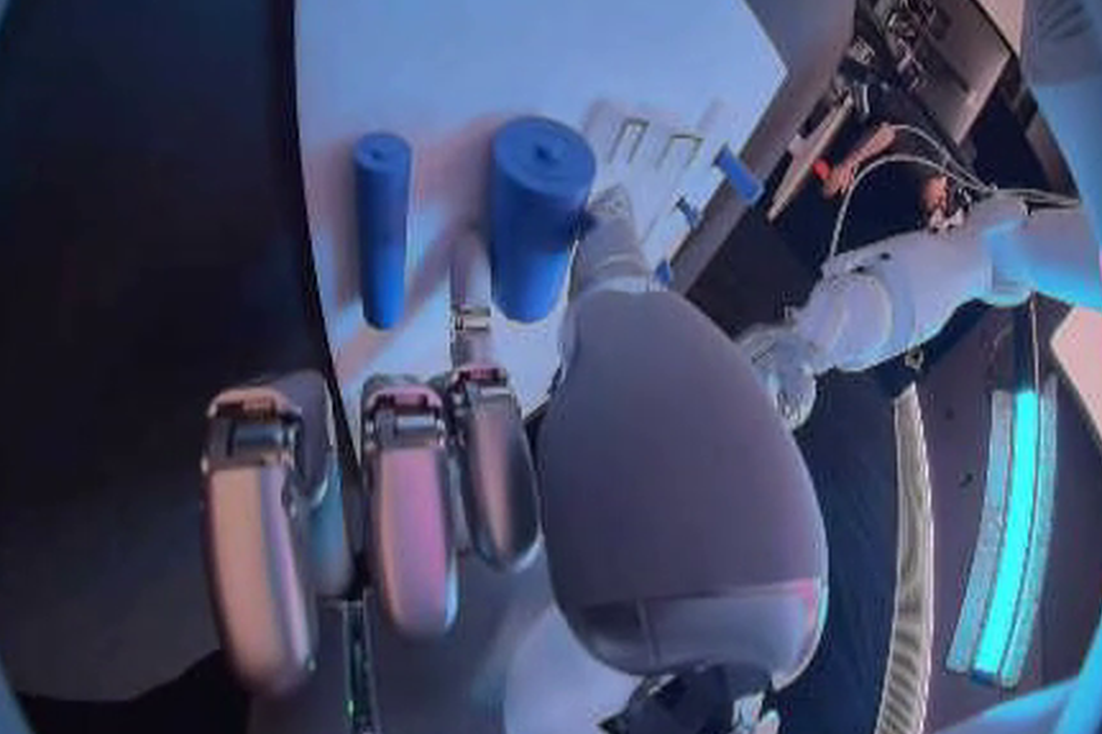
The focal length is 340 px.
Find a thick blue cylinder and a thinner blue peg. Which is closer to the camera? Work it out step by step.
Thick blue cylinder: at (535, 213), depth: about 10.5 cm
Thinner blue peg: at (384, 226), depth: about 8.0 cm
Comparison: 8.0 < 10.5
Closer to the camera: thinner blue peg
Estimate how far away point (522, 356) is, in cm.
25.4
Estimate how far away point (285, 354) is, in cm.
10.2
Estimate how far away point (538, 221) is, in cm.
10.7
